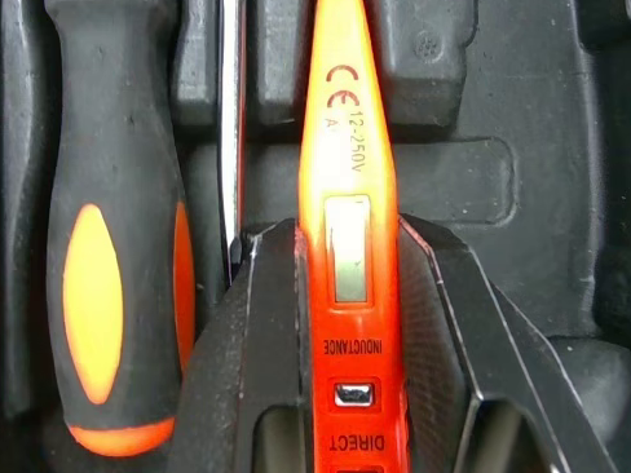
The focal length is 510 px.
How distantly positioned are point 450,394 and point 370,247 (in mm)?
33

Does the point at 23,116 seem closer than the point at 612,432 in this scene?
Yes

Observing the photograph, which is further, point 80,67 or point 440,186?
point 440,186

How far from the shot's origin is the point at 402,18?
8.8cm

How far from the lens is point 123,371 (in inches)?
3.12

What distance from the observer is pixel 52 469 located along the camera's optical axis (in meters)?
0.093

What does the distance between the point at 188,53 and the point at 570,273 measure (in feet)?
0.290

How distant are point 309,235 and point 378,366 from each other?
0.026m

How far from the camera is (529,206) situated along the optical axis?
0.107 m

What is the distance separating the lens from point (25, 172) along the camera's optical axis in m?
0.086

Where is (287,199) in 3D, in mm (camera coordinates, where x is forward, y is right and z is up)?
(102, -6, 8)

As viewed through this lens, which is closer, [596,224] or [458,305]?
[458,305]

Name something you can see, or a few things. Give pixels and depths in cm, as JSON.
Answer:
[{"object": "orange tester pen", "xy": [344, 92], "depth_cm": 9.2}, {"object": "black-and-orange screwdriver", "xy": [114, 221], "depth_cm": 7.9}, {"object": "thin steel shaft", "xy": [232, 92], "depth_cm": 9.1}]

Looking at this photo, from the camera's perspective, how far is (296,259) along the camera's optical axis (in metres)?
0.080

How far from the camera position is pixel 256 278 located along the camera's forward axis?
7.4 cm

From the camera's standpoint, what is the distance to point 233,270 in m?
0.093

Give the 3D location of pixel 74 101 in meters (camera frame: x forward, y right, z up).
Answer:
(0.081, -0.039, 0.022)

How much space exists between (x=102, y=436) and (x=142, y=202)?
36mm
